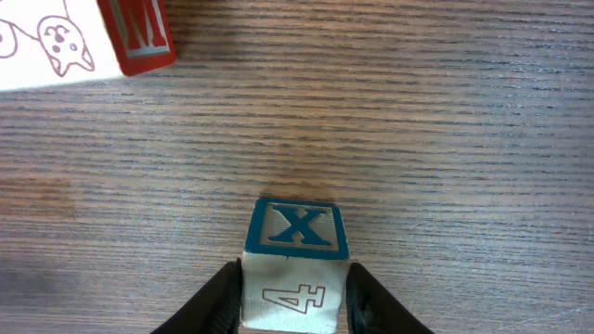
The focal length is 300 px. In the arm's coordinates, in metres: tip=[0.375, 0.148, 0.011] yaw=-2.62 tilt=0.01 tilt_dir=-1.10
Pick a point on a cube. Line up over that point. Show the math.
Cube: at (295, 250)
Going straight down, the gripper lands at: (293, 276)
Gap right in the picture ≈ 0.001 m
Gap up in the picture ≈ 0.013 m
Picture right, in the arm's axes = (cos(yaw), sin(yaw)) = (cos(-2.62), sin(-2.62)) = (-0.867, -0.498)
Picture up, in the arm's axes = (-sin(yaw), cos(yaw)) = (0.498, -0.867)
Move = gap right * picture right + gap up * picture up = 0.001 * (-0.867, -0.498) + 0.013 * (0.498, -0.867) = (0.006, -0.012) m
New position = tip + move = (0.375, 0.148) + (0.006, -0.012) = (0.381, 0.136) m
Distance to move = sqrt(0.006^2 + (-0.012)^2) = 0.013 m
Lined up to begin with (within 0.02 m)? 0.013 < 0.02, so yes
